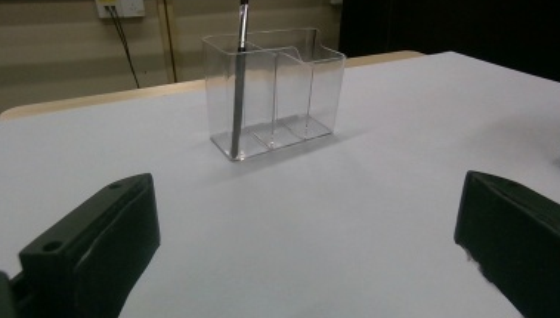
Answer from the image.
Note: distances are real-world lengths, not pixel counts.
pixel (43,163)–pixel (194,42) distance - 132.1 cm
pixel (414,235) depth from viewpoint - 23.3 cm
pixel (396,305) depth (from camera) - 18.5 cm
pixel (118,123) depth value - 35.3 cm
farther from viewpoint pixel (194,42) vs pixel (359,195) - Pixel (194,42)
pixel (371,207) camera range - 25.6 cm
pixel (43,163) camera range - 28.4 cm
